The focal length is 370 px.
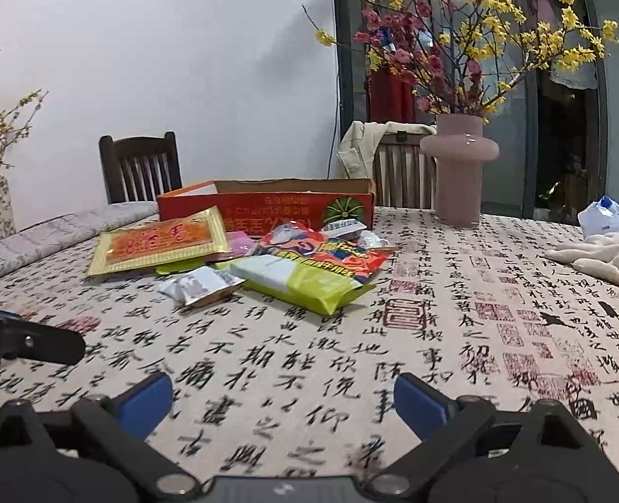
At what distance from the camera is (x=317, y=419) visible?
0.560 ft

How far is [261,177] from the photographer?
6.606ft

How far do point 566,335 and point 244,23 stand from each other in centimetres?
211.5

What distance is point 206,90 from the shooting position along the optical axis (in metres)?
1.597

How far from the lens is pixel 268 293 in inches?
12.59

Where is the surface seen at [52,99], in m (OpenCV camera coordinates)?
(-0.697, -0.448, 0.774)

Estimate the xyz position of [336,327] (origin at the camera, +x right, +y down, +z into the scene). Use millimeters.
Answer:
(20, 56, 267)

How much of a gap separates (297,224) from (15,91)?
0.846 meters

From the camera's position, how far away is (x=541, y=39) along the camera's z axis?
1.491 feet

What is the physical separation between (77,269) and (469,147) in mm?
613

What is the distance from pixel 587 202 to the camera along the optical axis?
9.489ft

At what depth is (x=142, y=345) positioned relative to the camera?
0.781ft

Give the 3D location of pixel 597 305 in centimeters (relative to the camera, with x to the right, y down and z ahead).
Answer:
(29.4, 4.4, 28.5)

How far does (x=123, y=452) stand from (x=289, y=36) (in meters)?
2.157

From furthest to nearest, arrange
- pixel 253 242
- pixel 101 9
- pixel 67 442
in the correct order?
pixel 101 9 → pixel 253 242 → pixel 67 442

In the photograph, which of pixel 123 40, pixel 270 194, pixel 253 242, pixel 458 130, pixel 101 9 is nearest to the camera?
pixel 253 242

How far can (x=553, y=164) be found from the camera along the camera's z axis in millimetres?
3036

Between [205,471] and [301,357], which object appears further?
[301,357]

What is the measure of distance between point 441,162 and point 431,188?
81.1cm

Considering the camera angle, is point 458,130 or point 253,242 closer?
point 253,242

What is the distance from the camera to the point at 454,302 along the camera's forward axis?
0.303 metres

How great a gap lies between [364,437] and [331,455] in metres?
0.020
